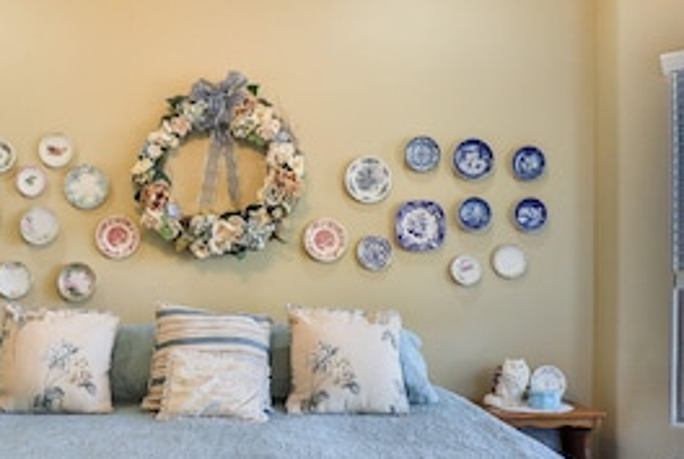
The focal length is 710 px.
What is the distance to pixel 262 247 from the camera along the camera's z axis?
3.15 m

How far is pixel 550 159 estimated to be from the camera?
135 inches

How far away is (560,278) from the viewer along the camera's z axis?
340cm

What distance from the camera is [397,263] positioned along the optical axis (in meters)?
3.27

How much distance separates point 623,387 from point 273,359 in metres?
1.53

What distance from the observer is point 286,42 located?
3.27 meters

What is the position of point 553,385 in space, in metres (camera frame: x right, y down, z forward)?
(0.88, 0.68, 3.21)

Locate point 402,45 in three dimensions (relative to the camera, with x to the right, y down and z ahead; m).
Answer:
(0.24, -0.82, 3.36)

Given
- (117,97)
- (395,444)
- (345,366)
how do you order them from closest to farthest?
(395,444) < (345,366) < (117,97)

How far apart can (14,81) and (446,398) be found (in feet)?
7.61

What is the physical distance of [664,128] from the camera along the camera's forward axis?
3.28 m

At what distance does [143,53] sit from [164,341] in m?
1.37

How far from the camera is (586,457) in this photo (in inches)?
121

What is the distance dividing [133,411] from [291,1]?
6.37 feet

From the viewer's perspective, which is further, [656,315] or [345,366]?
[656,315]

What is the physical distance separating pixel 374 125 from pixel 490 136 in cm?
53

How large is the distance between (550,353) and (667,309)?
50cm

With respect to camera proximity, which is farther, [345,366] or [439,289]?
[439,289]

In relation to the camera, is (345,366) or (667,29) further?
(667,29)

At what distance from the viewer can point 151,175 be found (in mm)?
3058

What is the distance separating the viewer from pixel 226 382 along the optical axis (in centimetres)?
244

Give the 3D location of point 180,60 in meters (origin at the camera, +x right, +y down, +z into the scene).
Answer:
(-0.75, -0.75, 3.19)

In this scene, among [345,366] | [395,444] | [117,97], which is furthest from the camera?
[117,97]
